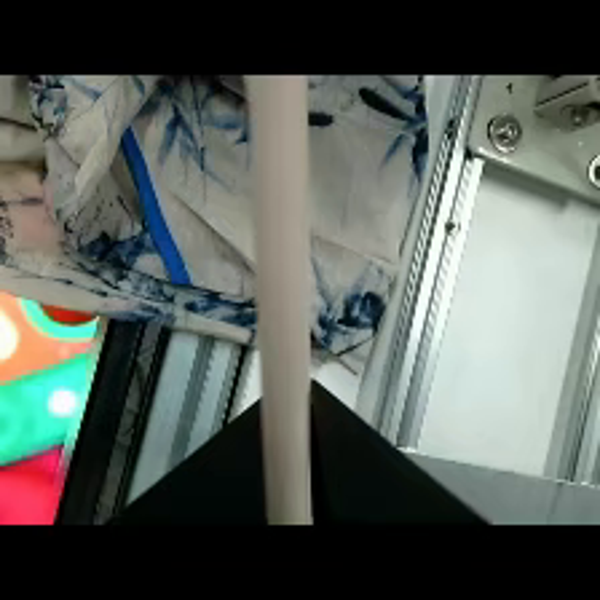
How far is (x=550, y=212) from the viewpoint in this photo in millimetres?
371

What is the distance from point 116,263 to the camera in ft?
0.979

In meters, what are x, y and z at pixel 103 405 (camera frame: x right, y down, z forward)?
(-0.083, 0.045, 0.300)

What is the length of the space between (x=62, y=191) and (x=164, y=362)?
0.093 m

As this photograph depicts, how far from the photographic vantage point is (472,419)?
1.185 feet

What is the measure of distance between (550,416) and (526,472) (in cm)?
3.6

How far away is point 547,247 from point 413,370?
0.111 m

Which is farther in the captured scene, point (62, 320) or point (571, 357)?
point (571, 357)

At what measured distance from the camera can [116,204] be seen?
11.72 inches

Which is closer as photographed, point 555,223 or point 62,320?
point 62,320

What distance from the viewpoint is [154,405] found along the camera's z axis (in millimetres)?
309

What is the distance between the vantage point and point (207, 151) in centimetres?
30.6

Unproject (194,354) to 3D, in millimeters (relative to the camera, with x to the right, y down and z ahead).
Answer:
(-42, 22, 315)

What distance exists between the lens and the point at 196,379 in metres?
0.316

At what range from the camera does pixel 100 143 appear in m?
0.262

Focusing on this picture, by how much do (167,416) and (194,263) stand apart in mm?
75

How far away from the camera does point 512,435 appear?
14.56 inches

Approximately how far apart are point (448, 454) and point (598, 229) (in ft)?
0.532

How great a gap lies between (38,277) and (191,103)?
0.350 ft

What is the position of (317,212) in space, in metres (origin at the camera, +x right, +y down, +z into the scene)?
(0.018, -0.048, 0.317)
